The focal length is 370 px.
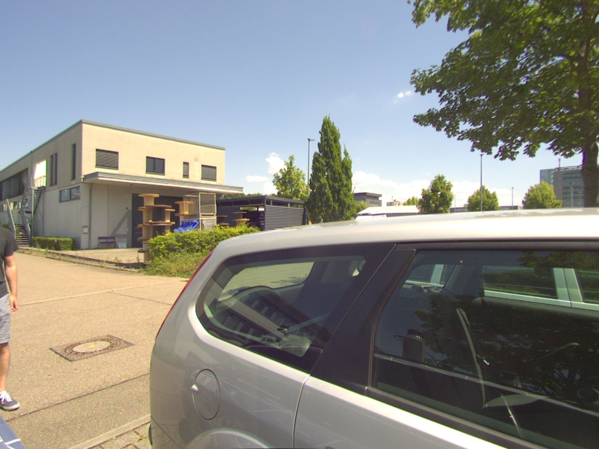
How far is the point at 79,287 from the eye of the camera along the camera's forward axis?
9.58 metres

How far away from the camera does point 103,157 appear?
27075 millimetres

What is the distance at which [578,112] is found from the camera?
7.55 meters

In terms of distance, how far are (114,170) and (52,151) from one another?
8.64 meters

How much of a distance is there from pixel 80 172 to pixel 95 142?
2430mm

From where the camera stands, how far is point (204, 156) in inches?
1317

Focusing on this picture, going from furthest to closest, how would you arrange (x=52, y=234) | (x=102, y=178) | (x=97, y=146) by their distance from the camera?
(x=52, y=234) > (x=97, y=146) > (x=102, y=178)

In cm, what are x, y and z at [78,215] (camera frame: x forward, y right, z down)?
(2620, -1600, -65)

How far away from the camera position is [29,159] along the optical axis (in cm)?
3765

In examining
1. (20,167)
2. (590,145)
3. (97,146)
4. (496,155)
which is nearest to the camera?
(590,145)

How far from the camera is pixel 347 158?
2703cm

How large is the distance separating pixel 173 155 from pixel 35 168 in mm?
16856

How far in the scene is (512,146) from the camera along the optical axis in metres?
10.6

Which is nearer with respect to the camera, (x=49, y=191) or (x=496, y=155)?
(x=496, y=155)

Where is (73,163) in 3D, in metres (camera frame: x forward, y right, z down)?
(27.69, -17.32, -4.54)

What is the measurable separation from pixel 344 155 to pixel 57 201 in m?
23.7

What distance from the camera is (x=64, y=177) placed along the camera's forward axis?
1129 inches

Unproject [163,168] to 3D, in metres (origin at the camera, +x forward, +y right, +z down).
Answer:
(30.57, -11.38, -4.51)

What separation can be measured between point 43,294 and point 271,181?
90.9ft

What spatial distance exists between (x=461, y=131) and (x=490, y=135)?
92 cm

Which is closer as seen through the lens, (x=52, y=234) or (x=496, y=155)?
(x=496, y=155)

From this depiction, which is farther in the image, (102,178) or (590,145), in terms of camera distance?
(102,178)

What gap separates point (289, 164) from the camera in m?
35.1
